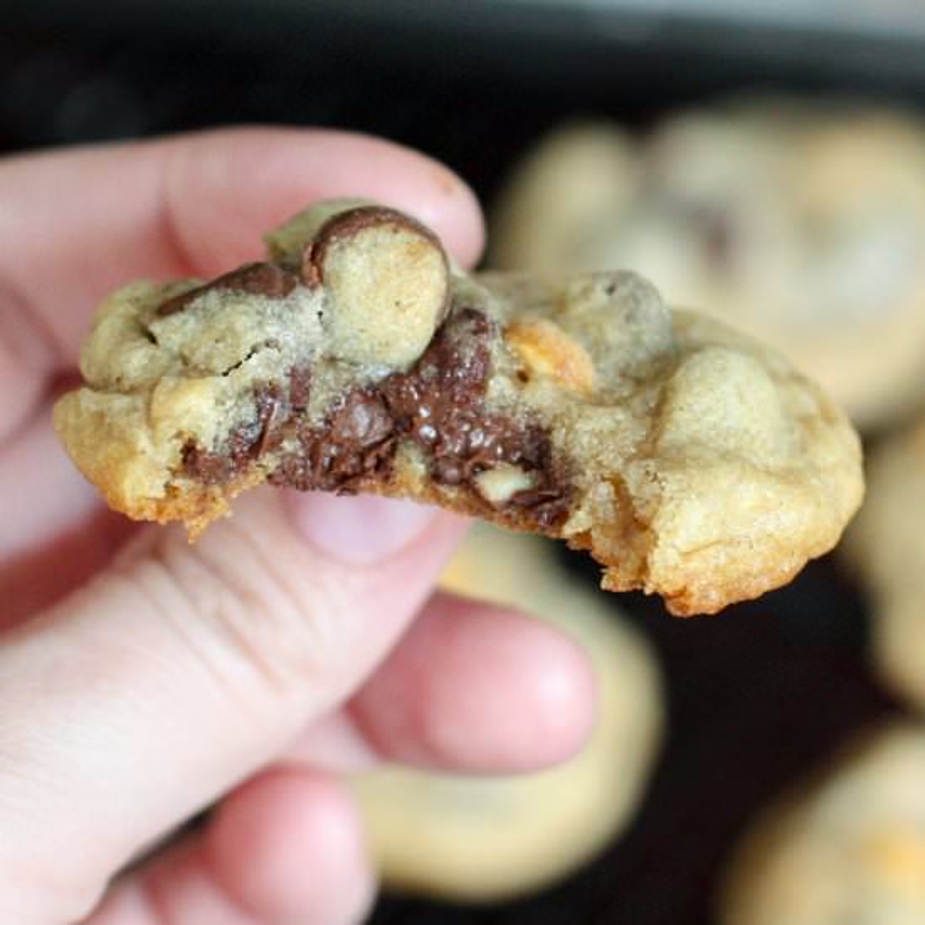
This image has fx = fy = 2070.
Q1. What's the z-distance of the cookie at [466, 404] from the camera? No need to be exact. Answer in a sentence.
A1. The camera is 7 inches from the cookie at [466, 404].

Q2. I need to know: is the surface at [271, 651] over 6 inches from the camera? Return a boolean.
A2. True

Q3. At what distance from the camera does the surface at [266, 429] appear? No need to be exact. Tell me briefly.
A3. Close to 7 inches.

